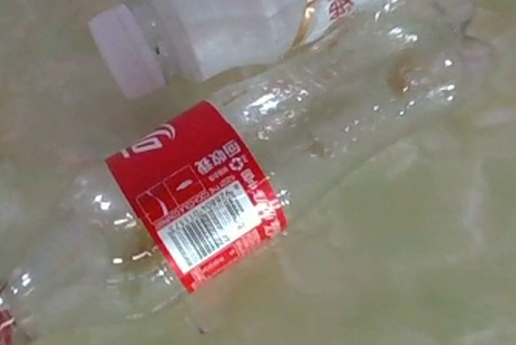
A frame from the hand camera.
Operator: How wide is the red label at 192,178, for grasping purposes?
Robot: 4.5 centimeters.
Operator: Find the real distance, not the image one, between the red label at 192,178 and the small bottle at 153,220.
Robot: 2.0 centimeters.
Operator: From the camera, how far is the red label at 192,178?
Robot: 21.5 centimeters.
